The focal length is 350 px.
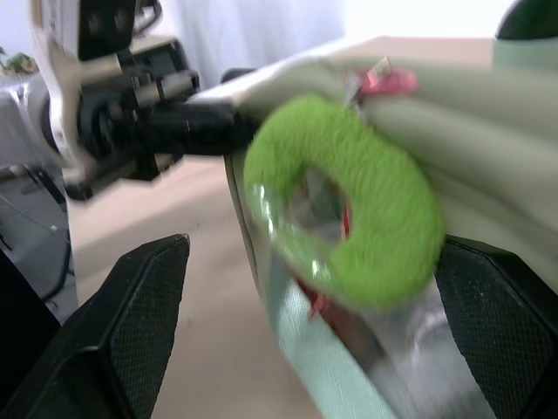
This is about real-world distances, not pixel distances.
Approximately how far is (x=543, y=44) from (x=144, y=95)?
0.328 meters

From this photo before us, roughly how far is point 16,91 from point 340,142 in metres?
0.192

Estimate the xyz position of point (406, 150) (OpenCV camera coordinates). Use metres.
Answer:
(0.037, -0.016, 0.096)

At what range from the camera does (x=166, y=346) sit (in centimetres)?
8.0

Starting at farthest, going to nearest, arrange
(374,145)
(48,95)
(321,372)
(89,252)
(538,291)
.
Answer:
(89,252)
(48,95)
(321,372)
(374,145)
(538,291)

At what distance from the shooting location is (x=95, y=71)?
0.177m

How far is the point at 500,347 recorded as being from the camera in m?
0.069

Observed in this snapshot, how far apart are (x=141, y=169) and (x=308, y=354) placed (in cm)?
12.9

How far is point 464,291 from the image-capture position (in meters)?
0.080

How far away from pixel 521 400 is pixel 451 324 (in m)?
0.022

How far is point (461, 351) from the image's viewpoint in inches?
3.22

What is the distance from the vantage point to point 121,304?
62mm

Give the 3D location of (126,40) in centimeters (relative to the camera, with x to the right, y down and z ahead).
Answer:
(-7.7, -8.7, 17.7)

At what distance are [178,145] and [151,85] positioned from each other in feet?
0.121

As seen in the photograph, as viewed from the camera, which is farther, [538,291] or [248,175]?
[248,175]

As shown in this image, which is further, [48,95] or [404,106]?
[48,95]

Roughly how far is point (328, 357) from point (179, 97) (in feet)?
0.524

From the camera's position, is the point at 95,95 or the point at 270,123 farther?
the point at 95,95

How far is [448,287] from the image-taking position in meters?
0.088

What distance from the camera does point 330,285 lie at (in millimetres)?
99

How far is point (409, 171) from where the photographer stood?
9.3 cm

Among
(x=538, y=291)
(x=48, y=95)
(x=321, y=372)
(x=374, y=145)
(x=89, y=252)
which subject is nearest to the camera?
(x=538, y=291)

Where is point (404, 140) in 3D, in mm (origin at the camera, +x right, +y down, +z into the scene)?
(36, -19, 95)
